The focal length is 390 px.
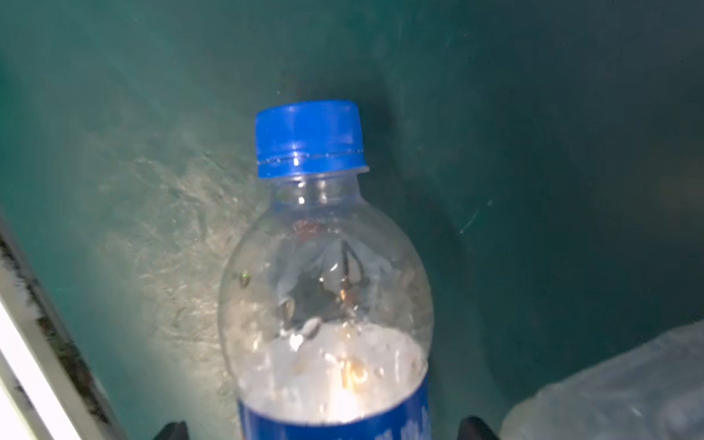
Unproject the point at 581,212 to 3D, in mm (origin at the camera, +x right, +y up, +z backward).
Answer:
(82, 3, -150)

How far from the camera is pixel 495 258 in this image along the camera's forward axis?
0.495 ft

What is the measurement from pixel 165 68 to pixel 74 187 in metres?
0.05

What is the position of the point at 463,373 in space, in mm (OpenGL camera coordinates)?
(42, -55, -156)

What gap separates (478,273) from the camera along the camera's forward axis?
151 millimetres

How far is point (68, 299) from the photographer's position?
143 millimetres

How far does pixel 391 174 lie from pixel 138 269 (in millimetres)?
102

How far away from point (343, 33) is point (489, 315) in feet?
0.36

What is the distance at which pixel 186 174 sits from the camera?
0.14m

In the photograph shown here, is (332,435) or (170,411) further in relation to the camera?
(170,411)

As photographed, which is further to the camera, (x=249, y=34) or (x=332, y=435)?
(x=249, y=34)

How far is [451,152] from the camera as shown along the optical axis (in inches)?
5.70

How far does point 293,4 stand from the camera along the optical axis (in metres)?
0.14

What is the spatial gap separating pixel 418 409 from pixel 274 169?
0.07m

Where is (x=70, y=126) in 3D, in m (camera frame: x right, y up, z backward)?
(-0.104, 0.032, -0.134)

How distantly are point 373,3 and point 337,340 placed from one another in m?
0.11

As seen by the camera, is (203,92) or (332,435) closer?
(332,435)

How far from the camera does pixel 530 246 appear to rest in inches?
5.94

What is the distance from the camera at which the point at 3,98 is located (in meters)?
0.13

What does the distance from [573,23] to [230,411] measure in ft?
0.60

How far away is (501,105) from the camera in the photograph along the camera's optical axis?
0.14 m
